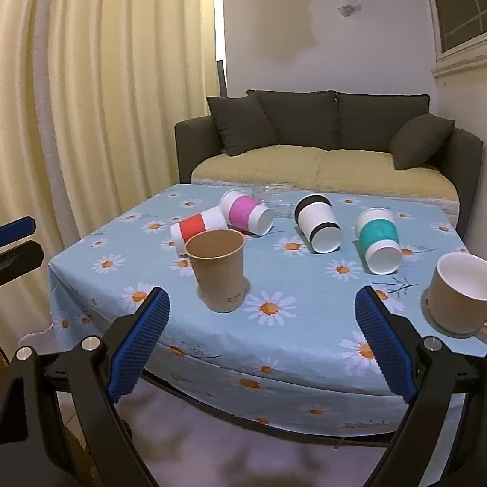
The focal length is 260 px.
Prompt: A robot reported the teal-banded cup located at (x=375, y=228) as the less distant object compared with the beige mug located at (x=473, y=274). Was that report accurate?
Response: no

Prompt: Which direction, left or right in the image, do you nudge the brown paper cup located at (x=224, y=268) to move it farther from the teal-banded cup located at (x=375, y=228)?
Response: left

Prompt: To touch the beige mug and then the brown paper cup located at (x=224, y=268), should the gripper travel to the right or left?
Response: left

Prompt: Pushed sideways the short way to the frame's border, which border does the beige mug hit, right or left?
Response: right

